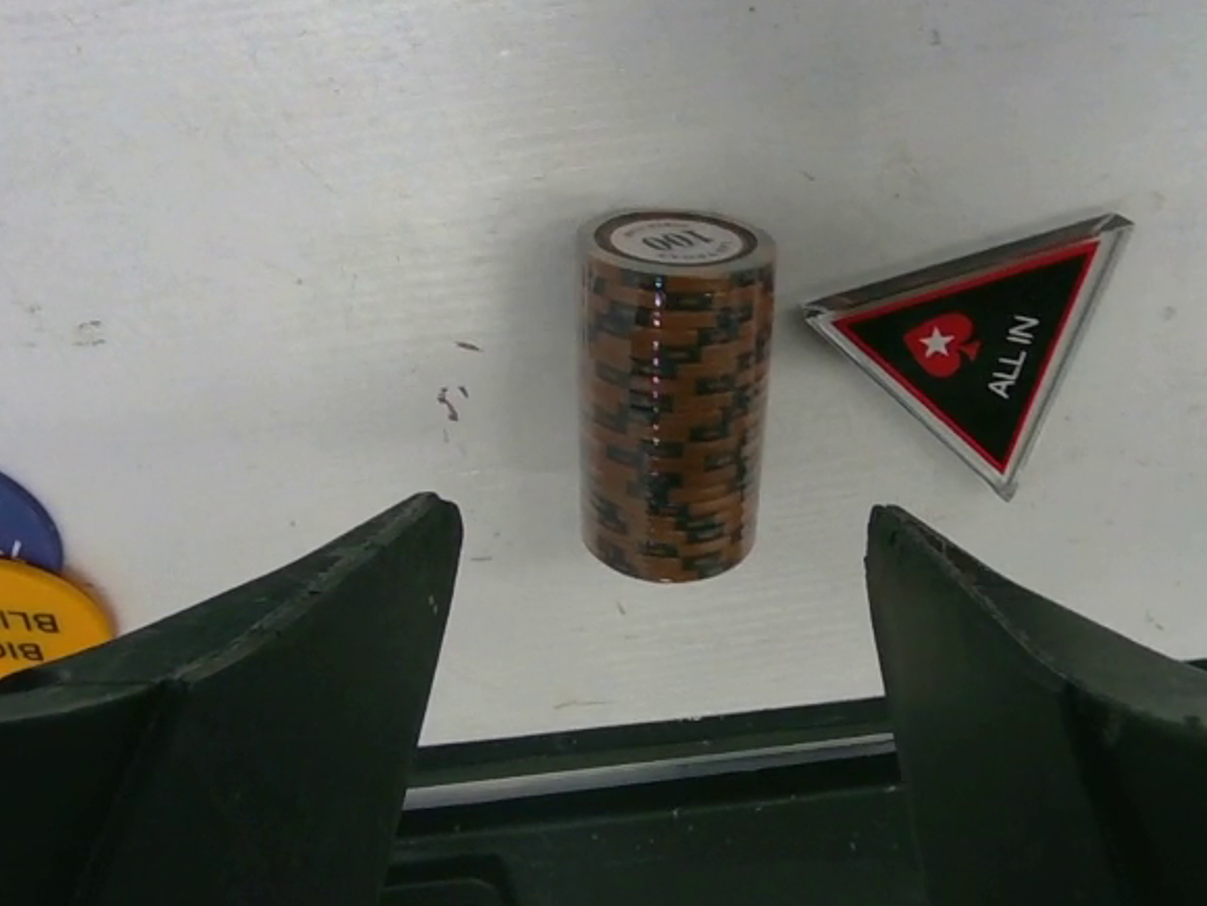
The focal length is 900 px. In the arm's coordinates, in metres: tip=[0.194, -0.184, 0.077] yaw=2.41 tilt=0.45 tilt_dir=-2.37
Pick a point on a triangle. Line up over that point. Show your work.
Triangle: at (960, 332)
Going straight down, the gripper lands at: (658, 442)
Offset right in the picture ≈ 0.067 m
Offset up in the picture ≈ 0.013 m
Picture right, in the arm's axes = (cos(yaw), sin(yaw)) = (cos(2.41), sin(2.41)) = (-0.744, 0.668)
Picture up, in the arm's axes = (-sin(yaw), cos(yaw)) = (-0.668, -0.744)
Move = offset right * picture right + offset up * picture up = 0.067 * (-0.744, 0.668) + 0.013 * (-0.668, -0.744) = (-0.059, 0.035) m
Goal = tip + move = (0.194, -0.184) + (-0.059, 0.035) = (0.135, -0.149) m
Length of the move = sqrt((-0.059)^2 + 0.035^2) = 0.069 m
Lined up before moving (within 0.02 m)? 0.069 >= 0.02, so no
